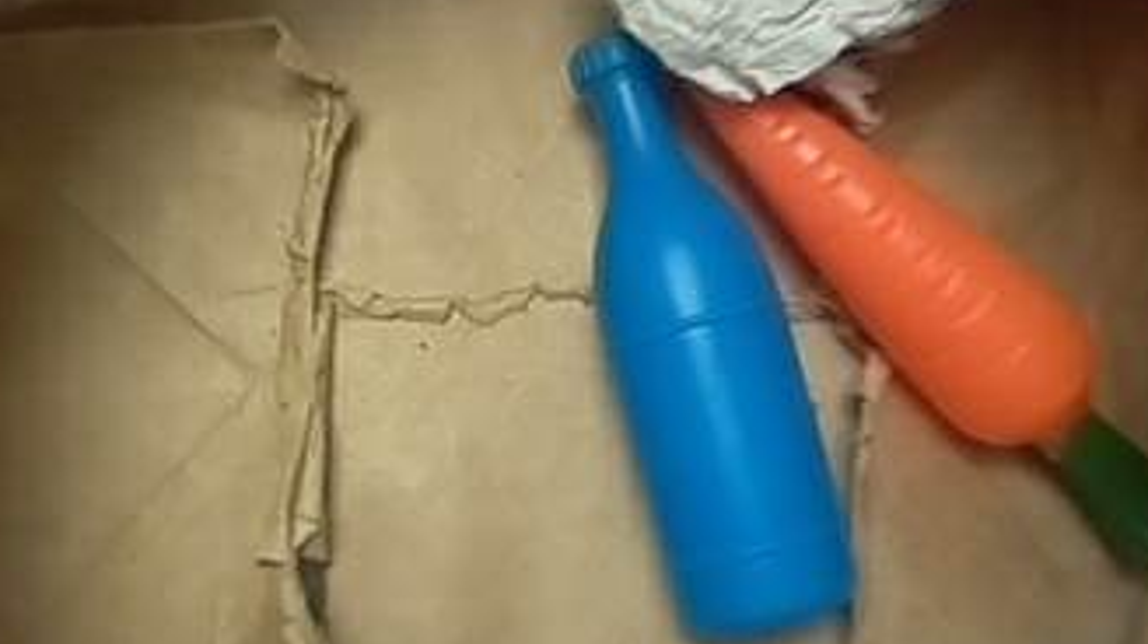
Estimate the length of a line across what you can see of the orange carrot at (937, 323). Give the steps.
Physical span ≈ 2.7 cm
Endpoints: (894, 366), (1008, 253)
Span in pixels = sqrt((1008 - 894)^2 + (366 - 253)^2) = 161 px
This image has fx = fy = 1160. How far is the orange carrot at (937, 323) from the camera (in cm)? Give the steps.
Depth = focal length * physical span / span in pixels = 1160 * 2.7 / 161 = 19.5 cm
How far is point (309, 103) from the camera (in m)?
0.227
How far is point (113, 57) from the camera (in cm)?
23.2
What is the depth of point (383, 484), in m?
0.228
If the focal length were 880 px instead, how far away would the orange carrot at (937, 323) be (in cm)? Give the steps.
Depth = focal length * physical span / span in pixels = 880 * 2.7 / 161 = 14.8 cm
